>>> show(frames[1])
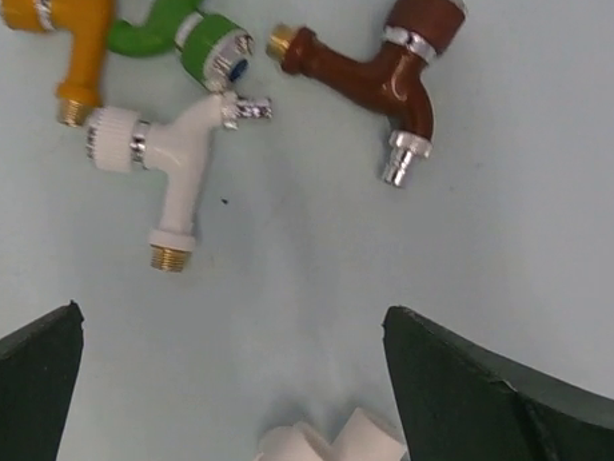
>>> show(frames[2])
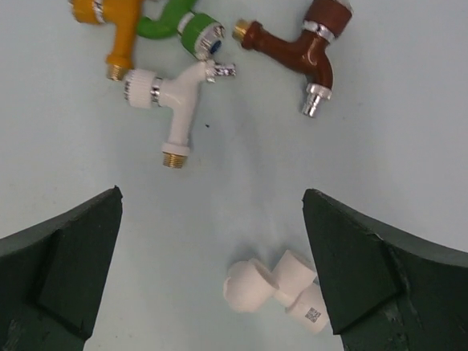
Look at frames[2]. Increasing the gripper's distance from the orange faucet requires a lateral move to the right.
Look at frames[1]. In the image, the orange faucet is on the left.
